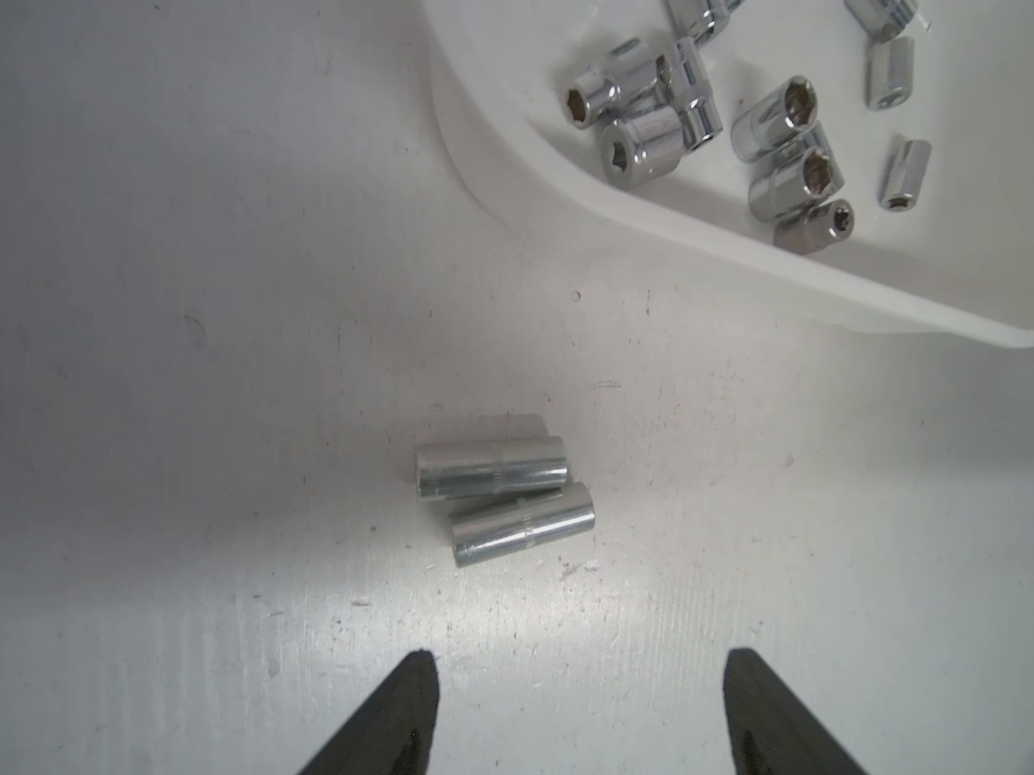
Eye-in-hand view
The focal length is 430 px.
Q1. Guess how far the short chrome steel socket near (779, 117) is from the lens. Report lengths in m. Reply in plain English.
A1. In camera coordinates, the short chrome steel socket near (779, 117) has a depth of 0.163 meters.

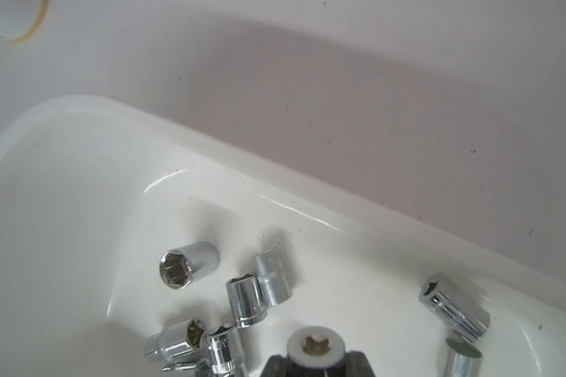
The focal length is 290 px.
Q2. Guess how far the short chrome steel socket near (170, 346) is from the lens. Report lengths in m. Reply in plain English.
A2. In camera coordinates, the short chrome steel socket near (170, 346) has a depth of 0.155 meters.

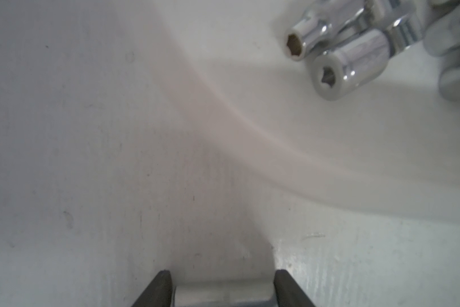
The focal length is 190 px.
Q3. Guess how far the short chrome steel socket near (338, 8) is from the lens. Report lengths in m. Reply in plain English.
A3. In camera coordinates, the short chrome steel socket near (338, 8) has a depth of 0.082 meters.

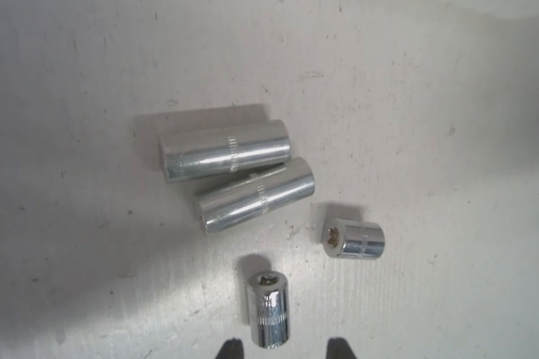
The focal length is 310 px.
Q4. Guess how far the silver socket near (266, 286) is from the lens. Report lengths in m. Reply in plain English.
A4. In camera coordinates, the silver socket near (266, 286) has a depth of 0.135 meters.

